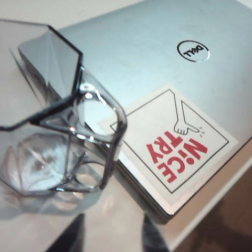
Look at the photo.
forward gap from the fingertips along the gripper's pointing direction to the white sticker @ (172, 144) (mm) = 108
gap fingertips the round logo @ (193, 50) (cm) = 24.3
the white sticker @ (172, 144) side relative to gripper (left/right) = right
